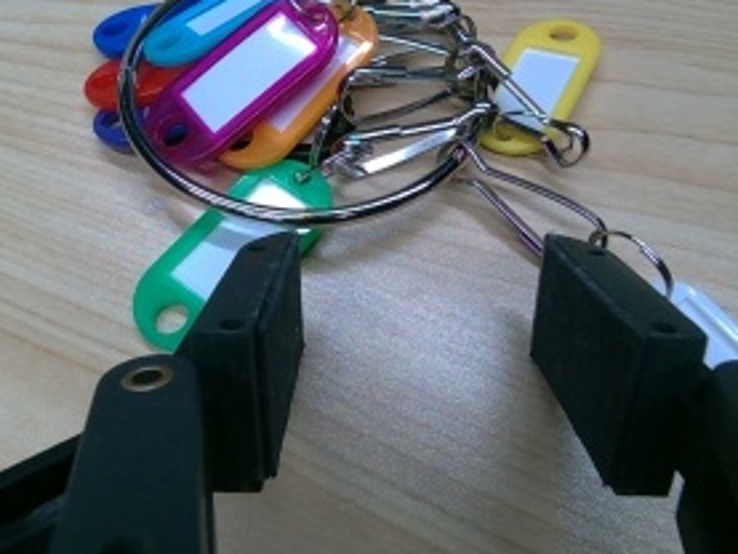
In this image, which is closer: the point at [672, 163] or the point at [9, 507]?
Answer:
the point at [9, 507]
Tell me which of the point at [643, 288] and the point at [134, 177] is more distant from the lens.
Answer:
the point at [134, 177]
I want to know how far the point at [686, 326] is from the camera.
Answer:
2.7 in
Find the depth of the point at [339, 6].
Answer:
5.1 in
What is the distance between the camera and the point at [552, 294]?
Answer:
3.6 in
